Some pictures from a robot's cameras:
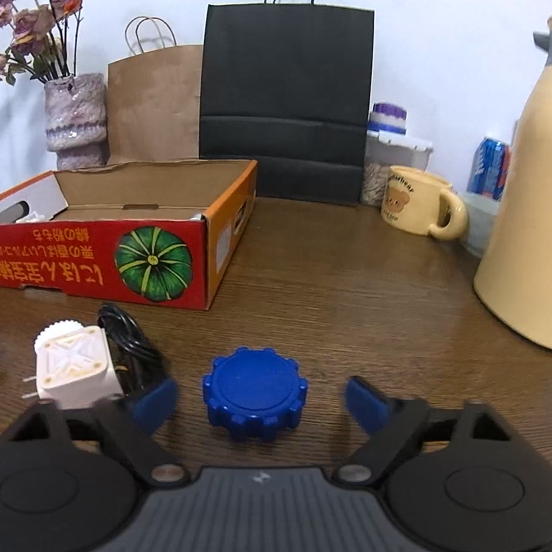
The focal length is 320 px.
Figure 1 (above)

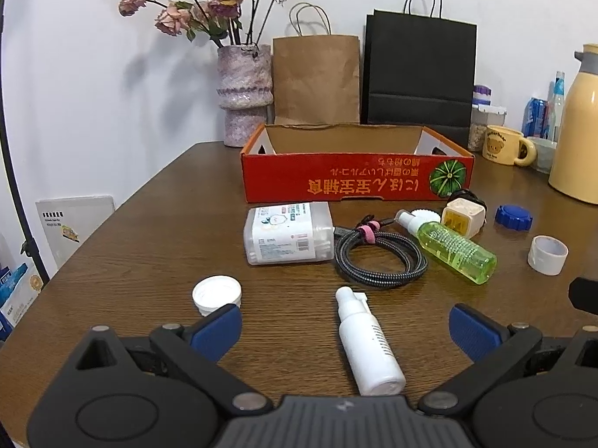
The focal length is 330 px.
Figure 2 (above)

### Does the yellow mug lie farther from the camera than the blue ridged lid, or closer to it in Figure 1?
farther

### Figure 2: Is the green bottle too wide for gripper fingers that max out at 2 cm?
yes

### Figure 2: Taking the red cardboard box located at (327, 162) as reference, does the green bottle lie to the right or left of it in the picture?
right

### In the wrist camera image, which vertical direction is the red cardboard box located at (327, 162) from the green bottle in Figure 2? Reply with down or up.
up

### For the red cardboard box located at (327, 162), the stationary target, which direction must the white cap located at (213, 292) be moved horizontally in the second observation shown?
right

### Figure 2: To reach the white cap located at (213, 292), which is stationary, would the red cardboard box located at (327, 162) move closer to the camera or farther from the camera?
closer

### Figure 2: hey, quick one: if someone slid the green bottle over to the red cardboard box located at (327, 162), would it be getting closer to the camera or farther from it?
farther

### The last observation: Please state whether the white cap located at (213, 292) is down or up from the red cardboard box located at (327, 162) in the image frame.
down

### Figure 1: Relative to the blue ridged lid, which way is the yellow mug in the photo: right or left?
right

